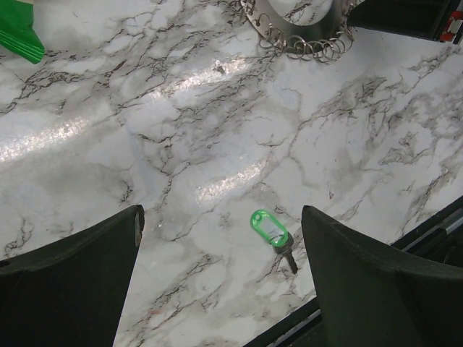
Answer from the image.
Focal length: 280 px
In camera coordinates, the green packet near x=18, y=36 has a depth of 7.1in.
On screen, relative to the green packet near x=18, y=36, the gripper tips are lower.
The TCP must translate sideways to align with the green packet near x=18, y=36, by 5.2in left.
